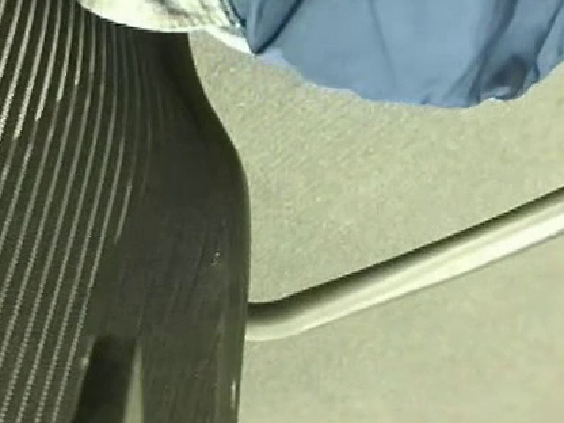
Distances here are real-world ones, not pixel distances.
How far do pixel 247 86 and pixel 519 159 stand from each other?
1.491 feet

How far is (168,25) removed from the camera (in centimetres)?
52.2

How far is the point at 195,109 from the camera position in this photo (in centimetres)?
61.2

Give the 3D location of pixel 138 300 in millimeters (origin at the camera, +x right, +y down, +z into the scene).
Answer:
(-73, 45, 501)

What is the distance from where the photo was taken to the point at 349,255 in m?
1.624

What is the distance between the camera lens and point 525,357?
1.903 m

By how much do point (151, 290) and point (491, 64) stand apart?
0.746 feet

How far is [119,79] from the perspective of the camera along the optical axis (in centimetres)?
54.9

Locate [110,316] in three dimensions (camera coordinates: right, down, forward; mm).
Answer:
(-84, 52, 481)

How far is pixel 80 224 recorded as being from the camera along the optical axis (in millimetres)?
479

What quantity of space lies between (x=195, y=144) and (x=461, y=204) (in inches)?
41.20

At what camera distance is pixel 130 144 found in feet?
1.756

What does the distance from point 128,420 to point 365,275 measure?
0.486m

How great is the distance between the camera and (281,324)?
2.042 feet

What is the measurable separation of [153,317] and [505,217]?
223 millimetres

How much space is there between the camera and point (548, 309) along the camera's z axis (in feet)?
5.943

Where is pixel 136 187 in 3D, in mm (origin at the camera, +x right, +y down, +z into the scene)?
(-78, -12, 525)
